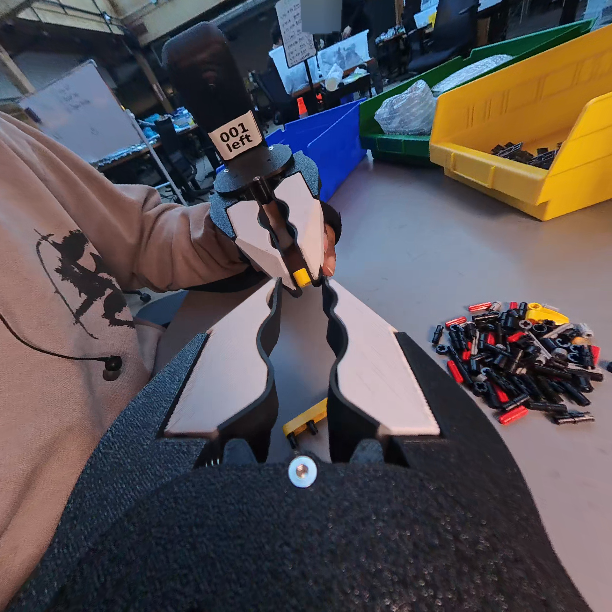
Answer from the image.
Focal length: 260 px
viewer distance to point (x=520, y=287)	21 centimetres
point (x=466, y=100) ↔ point (x=207, y=462) distance	48 centimetres
point (x=207, y=462) camera distance	6 centimetres
far object point (x=154, y=407) vs point (x=466, y=100)	point (x=466, y=100)
depth of point (x=471, y=209)	31 centimetres
viewer distance to point (x=527, y=346)	17 centimetres
viewer distance to point (x=457, y=48)	254 centimetres
